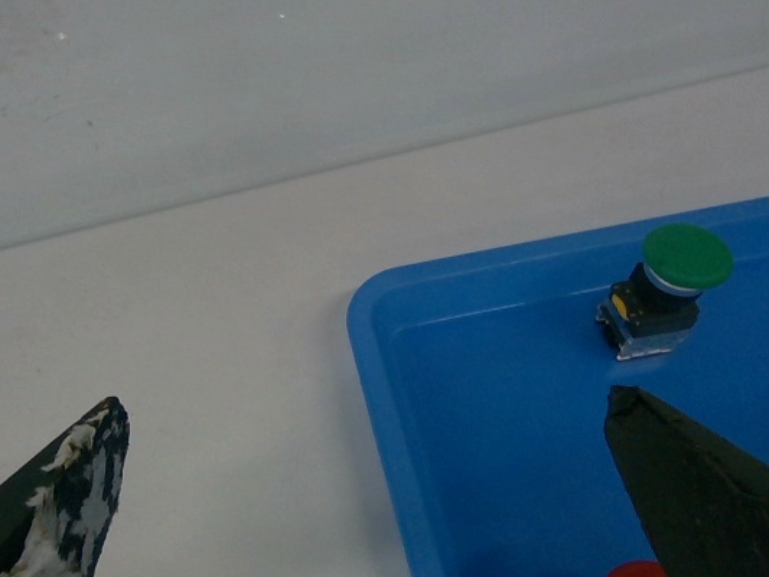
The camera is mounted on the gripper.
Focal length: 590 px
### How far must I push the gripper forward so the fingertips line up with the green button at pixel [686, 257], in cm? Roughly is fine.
Approximately 16 cm.

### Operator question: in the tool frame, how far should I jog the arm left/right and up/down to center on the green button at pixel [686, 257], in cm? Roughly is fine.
Right by 16 cm, down by 5 cm.

